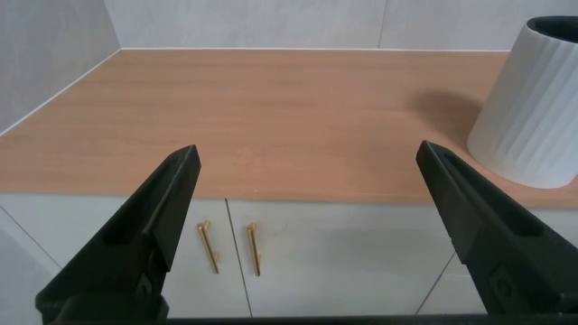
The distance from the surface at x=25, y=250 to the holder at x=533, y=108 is 37.7 inches.
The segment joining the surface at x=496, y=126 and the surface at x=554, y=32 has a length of 5.9 inches.
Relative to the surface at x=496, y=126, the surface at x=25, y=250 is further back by 6.8 inches.
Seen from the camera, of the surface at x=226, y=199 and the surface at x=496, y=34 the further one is the surface at x=496, y=34.
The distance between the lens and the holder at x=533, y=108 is 15.5 inches.
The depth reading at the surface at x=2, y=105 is 22.5 inches.
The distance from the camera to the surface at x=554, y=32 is 16.2 inches.
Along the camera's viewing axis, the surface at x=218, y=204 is 18.8 inches out.
